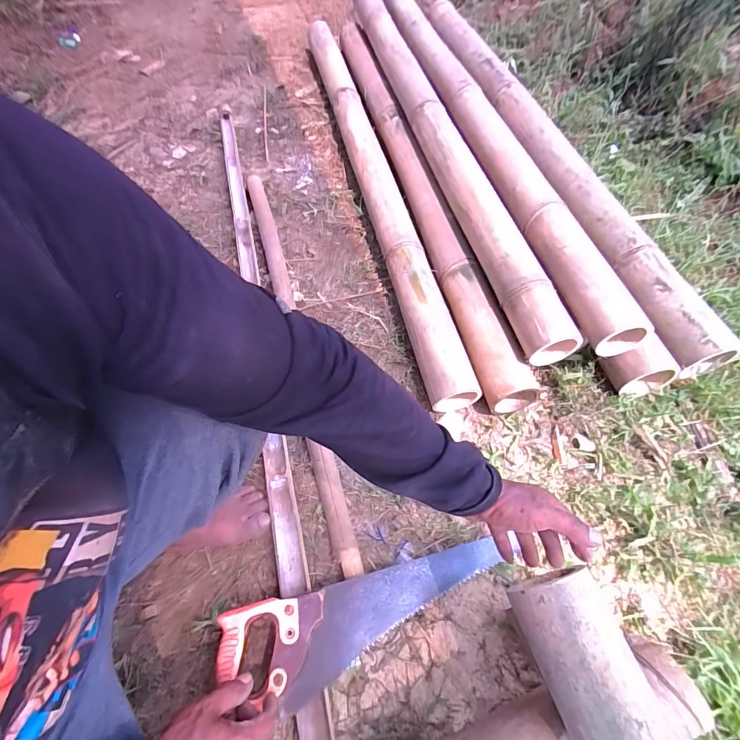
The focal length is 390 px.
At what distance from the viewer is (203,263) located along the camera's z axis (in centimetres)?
21.2

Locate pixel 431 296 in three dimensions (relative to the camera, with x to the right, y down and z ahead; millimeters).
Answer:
(115, -139, 785)

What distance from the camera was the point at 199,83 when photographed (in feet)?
4.992

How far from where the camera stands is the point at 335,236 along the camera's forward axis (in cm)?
100.6

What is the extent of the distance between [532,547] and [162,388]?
456 mm

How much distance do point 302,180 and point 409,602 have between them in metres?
1.073

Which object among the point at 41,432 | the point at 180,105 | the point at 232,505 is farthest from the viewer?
the point at 180,105

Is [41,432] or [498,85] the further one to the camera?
[498,85]

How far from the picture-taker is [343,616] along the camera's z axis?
19.68 inches

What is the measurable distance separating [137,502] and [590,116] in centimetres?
154.9

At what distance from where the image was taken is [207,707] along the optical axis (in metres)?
0.366

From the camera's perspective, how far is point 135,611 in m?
0.522

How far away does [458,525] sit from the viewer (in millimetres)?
600

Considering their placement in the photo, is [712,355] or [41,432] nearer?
[41,432]

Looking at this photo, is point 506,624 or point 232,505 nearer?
point 506,624

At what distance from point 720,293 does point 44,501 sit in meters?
1.123

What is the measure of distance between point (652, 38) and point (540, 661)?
5.204 ft

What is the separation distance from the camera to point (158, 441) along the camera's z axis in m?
0.283

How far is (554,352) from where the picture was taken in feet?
2.256

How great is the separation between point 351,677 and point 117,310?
21.86 inches

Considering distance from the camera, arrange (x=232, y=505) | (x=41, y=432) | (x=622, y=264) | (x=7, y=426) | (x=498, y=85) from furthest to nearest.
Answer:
(x=498, y=85), (x=622, y=264), (x=232, y=505), (x=41, y=432), (x=7, y=426)

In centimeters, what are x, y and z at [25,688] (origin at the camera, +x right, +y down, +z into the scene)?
(-18.1, 16.7, 18.1)

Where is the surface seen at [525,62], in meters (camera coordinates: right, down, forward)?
(0.536, -1.076, 1.505)
